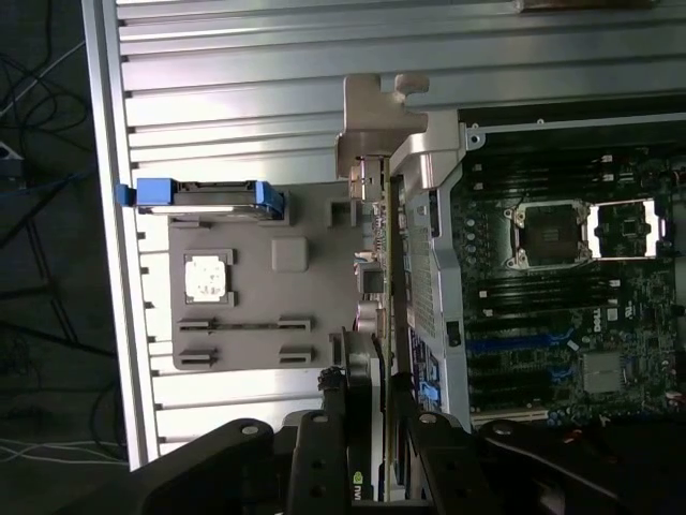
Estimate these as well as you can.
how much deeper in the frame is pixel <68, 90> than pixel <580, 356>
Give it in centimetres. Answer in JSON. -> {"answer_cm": 80.7}
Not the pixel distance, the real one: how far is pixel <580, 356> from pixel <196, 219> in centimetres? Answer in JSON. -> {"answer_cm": 44.9}
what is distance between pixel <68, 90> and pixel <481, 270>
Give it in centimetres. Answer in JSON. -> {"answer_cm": 139.4}
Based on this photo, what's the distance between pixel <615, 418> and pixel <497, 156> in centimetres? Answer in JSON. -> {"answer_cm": 33.0}
